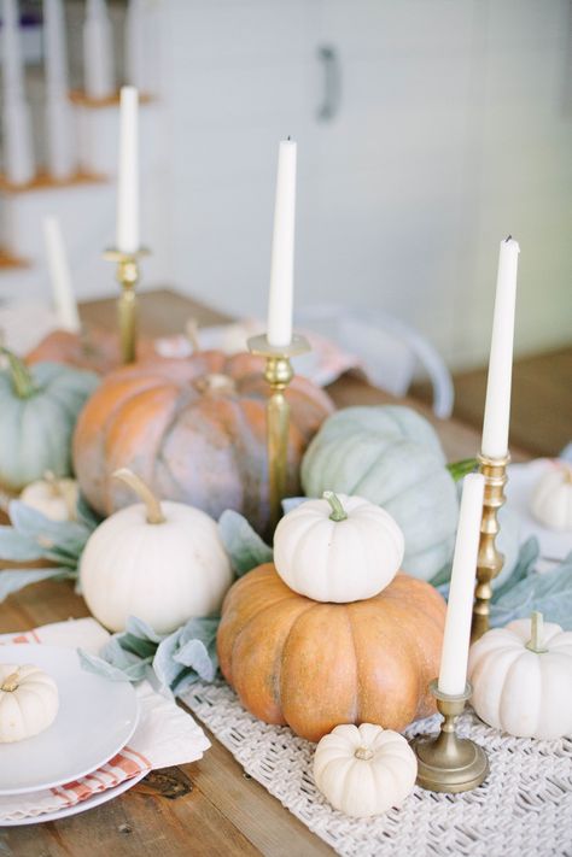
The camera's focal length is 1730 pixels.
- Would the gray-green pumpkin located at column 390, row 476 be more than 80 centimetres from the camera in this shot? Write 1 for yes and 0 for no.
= 1
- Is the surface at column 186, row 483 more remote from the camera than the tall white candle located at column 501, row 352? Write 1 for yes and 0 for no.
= 1
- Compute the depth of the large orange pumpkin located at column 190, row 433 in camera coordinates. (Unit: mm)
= 1984
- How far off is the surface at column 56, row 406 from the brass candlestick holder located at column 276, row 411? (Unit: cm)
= 42.7
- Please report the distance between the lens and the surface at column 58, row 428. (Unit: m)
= 2.183
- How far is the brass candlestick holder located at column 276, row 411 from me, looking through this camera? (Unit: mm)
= 1867
